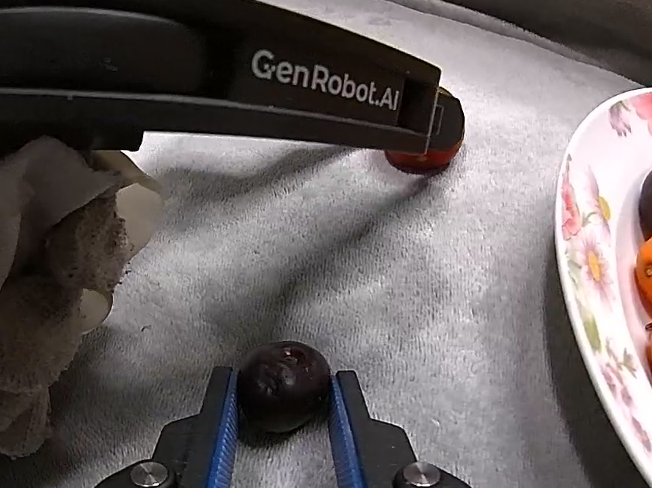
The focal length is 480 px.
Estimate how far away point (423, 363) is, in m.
0.115
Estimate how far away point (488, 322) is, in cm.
11.9
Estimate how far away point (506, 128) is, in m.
0.161
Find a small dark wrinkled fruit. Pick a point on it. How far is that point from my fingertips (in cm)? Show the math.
Where the fingertips would meet: at (282, 394), depth ≈ 12.9 cm
Small dark wrinkled fruit: at (281, 380), depth ≈ 10.8 cm
Forward = object depth − fingertip depth = 10.8 − 12.9 = -2.1 cm
Right of the fingertips ≈ 0.0 cm
Down from the fingertips ≈ -0.9 cm
Straight-line distance = √(forward² + right² + down²) = √((-2.1)² + 0.0² + (-0.9)²) = 2.3 cm
